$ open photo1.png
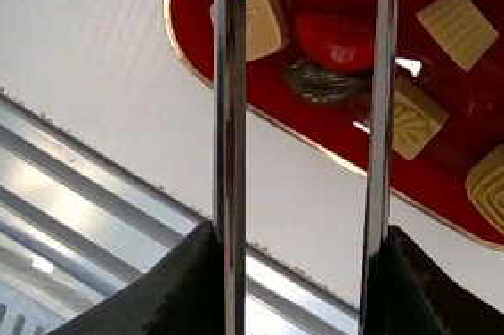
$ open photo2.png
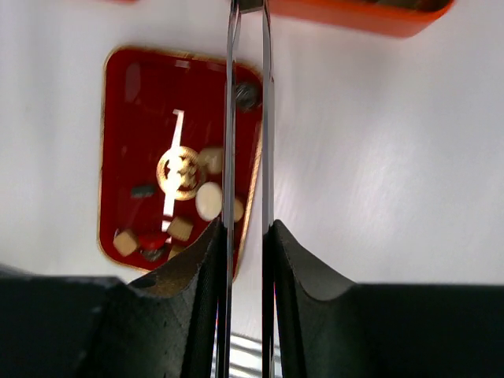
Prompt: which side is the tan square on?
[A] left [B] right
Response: A

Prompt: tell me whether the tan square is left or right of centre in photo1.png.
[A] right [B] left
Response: A

